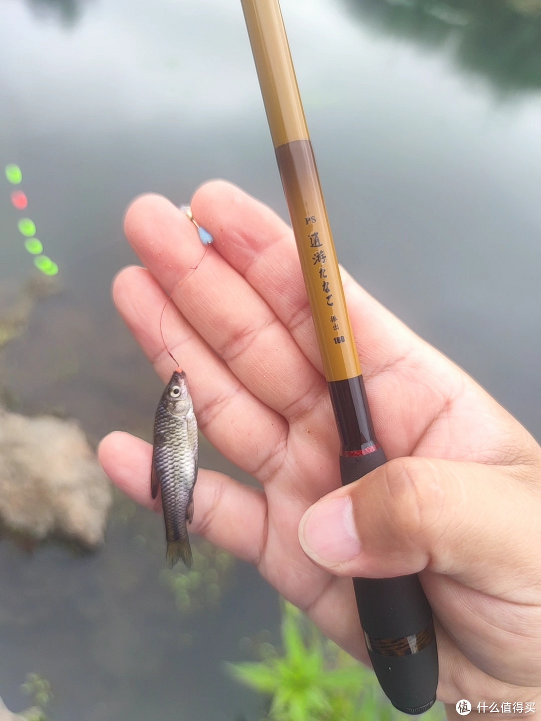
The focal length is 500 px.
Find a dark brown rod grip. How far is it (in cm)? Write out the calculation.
Pixel: (395, 596)
Edges: (343, 382), (416, 714)
Size in the image = √((416 − 343)² + (714 − 382)²) = 340 px
Actual size ≈ 9.5 cm
Distance = focal length × actual size / size in the image = 500 × 9.5 / 340 = 14.0 cm
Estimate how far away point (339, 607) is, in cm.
17.2
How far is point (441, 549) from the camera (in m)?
0.125
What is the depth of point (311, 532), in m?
0.135
